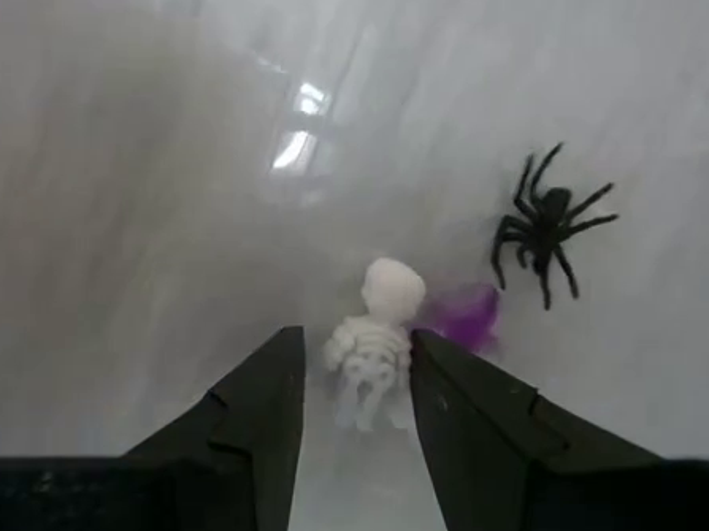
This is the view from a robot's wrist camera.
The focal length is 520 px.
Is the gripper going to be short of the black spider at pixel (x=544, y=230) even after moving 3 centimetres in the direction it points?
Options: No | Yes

No

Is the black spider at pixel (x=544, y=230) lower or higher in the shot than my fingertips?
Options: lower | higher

higher

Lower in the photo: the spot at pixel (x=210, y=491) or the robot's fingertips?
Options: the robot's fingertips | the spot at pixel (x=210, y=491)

the spot at pixel (x=210, y=491)

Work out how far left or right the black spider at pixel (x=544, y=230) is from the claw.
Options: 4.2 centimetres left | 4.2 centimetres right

4.2 centimetres right

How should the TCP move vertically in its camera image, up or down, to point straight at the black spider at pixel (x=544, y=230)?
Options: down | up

up

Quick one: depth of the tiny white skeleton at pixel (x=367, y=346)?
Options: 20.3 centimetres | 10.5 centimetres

10.5 centimetres

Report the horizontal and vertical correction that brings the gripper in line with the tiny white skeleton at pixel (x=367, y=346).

0.1 centimetres right; 0.3 centimetres up

